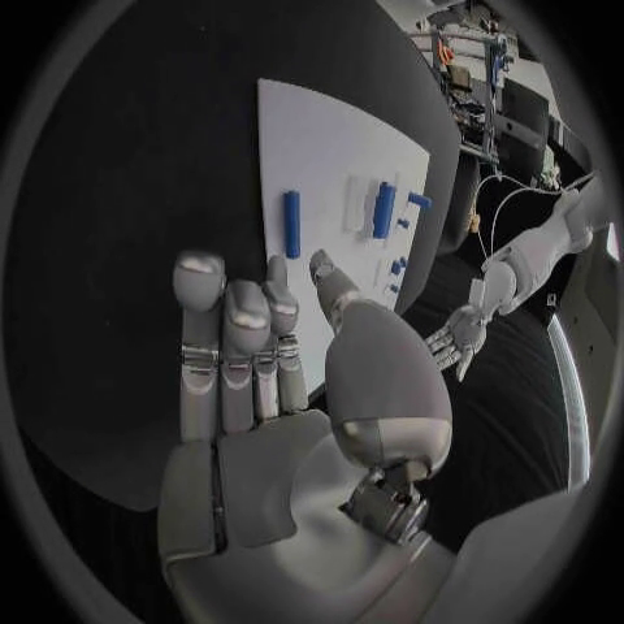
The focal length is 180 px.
[INFO] closer: point <163, 338> or the block at pixel <384, 209>: point <163, 338>
[INFO] camera proximity point <358, 187> vs the rod at pixel <291, 225>: rod at pixel <291, 225>
[INFO] which nearer point <174, 347> or point <446, 187>: point <174, 347>
[INFO] point <190, 143> camera range (inches): 3.3
[INFO] 3D distance between the rod at pixel <291, 225> and point <163, 338> (inches): 5.8
[INFO] point <199, 173> depth (from camera) (inches): 3.8
[INFO] distance between point <190, 143> and point <446, 187> (inches): 27.5
